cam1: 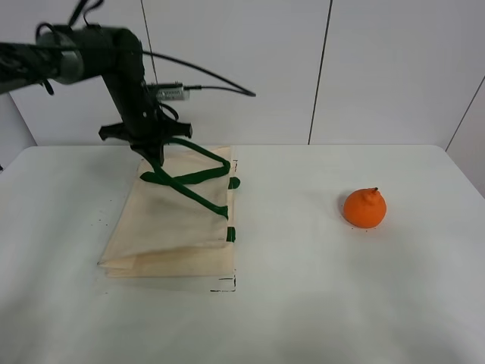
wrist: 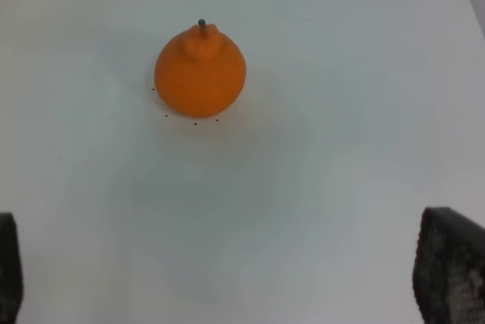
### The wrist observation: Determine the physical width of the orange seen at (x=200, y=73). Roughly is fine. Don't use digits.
eight centimetres

